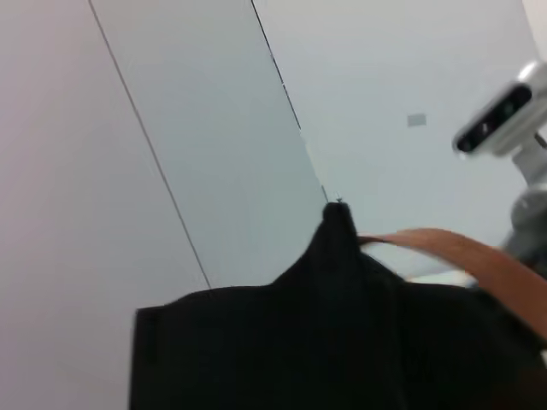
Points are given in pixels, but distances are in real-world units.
The segment joining the point at (460,199) and the point at (104,203) has a length of 60.2 cm.
The camera's distance to the point at (460,199) comes out to 88.7 cm.
Looking at the point at (294,230) and the point at (21,269), the camera sits closer to the point at (21,269).
The distance of the point at (294,230) from the point at (21,269) is about 47.6 cm.
Straight-line distance, the point at (144,212) to the point at (431,196): 52.4 cm.
